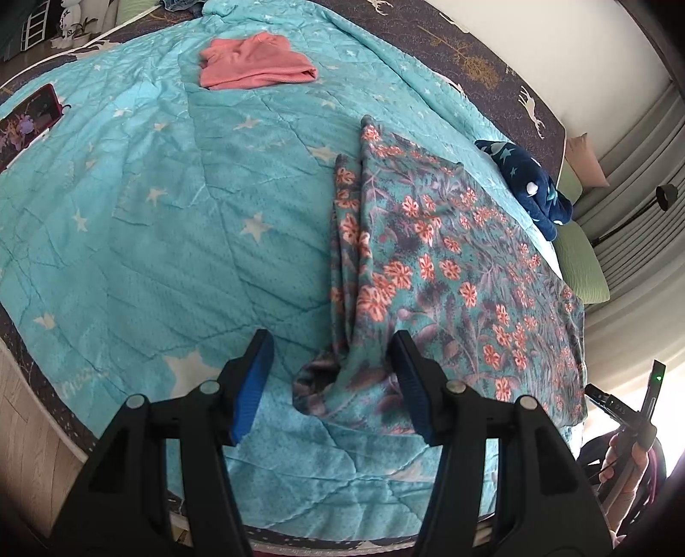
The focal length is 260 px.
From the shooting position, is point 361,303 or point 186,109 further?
point 186,109

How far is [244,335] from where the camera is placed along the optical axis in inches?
4.54

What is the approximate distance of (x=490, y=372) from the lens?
0.437 feet

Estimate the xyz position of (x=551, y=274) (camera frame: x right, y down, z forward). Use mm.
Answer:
(340, 2, 306)

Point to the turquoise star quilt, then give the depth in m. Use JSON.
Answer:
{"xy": [171, 223], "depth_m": 0.144}

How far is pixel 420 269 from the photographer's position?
151mm

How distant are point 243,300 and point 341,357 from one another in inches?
2.16

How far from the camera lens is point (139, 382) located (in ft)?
0.290

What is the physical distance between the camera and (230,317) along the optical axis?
11.8cm

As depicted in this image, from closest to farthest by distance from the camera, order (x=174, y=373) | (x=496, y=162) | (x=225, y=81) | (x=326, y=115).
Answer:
1. (x=174, y=373)
2. (x=326, y=115)
3. (x=225, y=81)
4. (x=496, y=162)

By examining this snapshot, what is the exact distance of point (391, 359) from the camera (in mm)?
107

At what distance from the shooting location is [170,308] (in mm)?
112

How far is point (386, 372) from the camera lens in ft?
0.339

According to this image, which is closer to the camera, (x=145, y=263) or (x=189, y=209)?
(x=145, y=263)

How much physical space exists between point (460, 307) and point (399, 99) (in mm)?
406

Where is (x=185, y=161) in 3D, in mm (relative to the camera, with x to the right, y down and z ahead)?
(-127, -96, 188)

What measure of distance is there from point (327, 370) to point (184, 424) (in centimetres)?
6.6

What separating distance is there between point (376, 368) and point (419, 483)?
7.5 cm
